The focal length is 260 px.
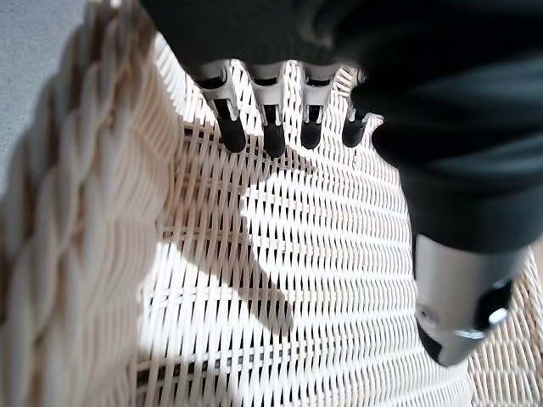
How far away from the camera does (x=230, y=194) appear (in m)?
0.149

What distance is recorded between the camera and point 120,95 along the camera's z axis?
0.247 ft

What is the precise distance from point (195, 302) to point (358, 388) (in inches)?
4.74

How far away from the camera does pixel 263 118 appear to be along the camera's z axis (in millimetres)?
131

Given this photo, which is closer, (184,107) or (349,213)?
(184,107)

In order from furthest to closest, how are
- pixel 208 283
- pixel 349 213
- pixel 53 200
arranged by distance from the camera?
pixel 349 213
pixel 208 283
pixel 53 200

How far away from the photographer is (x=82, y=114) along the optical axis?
0.220ft

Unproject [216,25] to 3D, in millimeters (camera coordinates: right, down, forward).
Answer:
(-14, -45, 62)

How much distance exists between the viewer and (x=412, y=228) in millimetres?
68

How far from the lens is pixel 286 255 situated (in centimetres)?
16.1

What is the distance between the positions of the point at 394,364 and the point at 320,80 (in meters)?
0.191

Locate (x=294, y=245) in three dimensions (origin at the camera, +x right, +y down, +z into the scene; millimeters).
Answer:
(11, 17, 167)

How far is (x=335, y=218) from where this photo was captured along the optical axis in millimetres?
192

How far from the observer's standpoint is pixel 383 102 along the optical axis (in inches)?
2.09

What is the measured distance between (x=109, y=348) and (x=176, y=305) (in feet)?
0.136

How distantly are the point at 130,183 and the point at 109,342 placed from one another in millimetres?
47

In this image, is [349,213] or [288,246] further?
[349,213]

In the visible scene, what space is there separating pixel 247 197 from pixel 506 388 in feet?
0.867

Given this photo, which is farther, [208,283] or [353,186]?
[353,186]

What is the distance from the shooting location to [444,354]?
8.1 centimetres

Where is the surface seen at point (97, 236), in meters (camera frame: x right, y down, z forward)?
(-0.044, 0.004, 0.065)

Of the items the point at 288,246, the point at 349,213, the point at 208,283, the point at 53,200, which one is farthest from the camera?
the point at 349,213

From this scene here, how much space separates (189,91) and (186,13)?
0.314 feet
